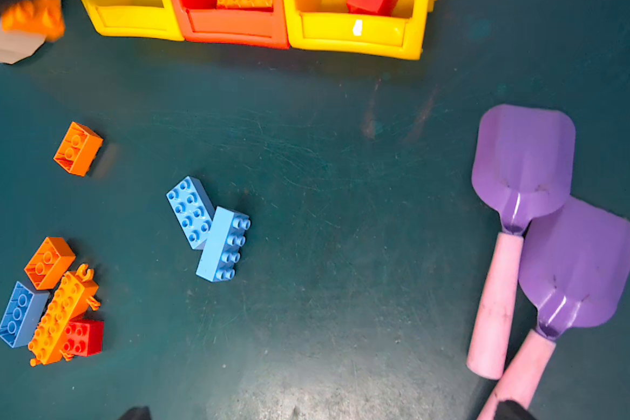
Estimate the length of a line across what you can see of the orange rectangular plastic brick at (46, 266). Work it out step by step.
Actual size ≈ 6.0 cm
Edges: (33, 285), (65, 242)
Size in the image = √((65 - 33)² + (285 - 242)²) = 54 px
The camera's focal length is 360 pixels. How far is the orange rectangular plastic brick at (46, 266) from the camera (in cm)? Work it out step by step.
Depth = focal length · actual size / size in the image = 360 · 6.0 / 54 = 40.0 cm
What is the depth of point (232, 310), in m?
0.363
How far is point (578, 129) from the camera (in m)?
0.288
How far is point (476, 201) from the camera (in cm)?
30.5
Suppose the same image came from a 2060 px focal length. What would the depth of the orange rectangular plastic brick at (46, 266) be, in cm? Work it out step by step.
Depth = focal length · actual size / size in the image = 2060 · 6.0 / 54 = 228.9 cm
